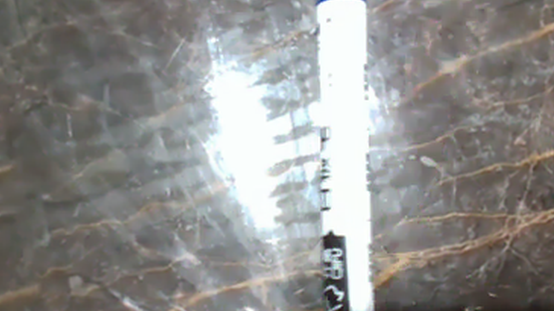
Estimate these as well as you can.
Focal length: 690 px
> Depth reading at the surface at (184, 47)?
I'd estimate 22.5 cm.
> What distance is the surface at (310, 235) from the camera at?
About 22.1 cm.
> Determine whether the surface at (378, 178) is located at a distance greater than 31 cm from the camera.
No.
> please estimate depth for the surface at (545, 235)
Depth: 22.2 cm.
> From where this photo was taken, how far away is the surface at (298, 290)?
The depth is 22.0 cm.
